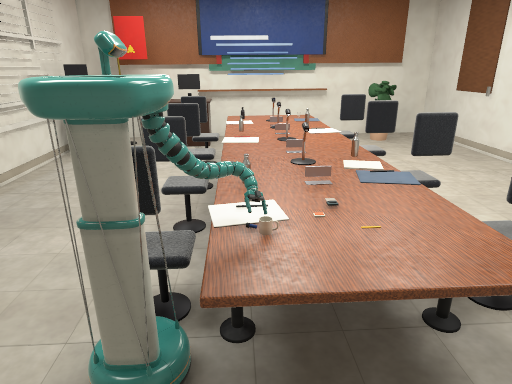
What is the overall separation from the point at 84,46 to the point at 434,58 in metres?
8.439

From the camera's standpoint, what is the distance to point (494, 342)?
7.270ft

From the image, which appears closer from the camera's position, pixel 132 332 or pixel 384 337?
pixel 132 332

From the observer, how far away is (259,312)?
250.6 cm

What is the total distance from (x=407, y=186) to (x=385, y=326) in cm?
111.8

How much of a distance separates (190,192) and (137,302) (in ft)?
6.285

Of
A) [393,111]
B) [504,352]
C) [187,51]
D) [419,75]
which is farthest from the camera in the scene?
[419,75]

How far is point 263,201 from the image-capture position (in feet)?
6.746

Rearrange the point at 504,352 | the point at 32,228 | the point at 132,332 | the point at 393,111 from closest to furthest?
the point at 132,332 → the point at 504,352 → the point at 32,228 → the point at 393,111

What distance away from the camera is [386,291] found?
1.518 metres

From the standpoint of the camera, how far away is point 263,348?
7.166ft

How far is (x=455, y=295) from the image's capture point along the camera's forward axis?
1543mm

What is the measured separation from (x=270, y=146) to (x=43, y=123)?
4.697 m

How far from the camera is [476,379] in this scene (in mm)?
1955

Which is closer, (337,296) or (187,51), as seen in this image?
(337,296)

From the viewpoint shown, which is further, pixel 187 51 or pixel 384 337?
pixel 187 51

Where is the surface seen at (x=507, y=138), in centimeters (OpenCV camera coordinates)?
(457.4, -97.3, 635.0)

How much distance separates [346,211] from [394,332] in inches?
33.66

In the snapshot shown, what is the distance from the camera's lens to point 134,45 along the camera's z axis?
748.8 centimetres

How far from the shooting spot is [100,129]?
139.9cm

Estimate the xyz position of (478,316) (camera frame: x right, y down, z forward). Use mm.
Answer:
(1559, 873, 2447)

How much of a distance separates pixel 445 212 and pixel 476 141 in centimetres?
597.4

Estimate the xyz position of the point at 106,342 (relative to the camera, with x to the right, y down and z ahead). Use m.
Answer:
(-0.742, 0.747, 1.734)
